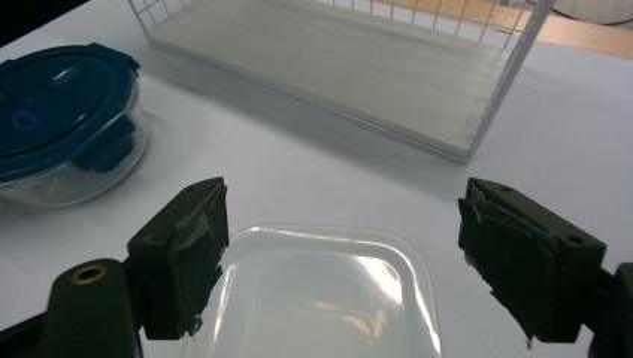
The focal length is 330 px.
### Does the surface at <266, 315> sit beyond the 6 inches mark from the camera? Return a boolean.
True

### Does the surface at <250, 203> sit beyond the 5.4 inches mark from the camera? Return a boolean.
True

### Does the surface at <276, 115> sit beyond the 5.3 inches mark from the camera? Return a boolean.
True

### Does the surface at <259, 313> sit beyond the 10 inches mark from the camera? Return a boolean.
False

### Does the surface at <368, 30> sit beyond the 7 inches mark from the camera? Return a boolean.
True

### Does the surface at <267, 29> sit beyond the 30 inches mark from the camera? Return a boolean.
False

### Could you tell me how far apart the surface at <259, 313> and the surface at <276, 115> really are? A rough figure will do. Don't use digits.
Seven inches

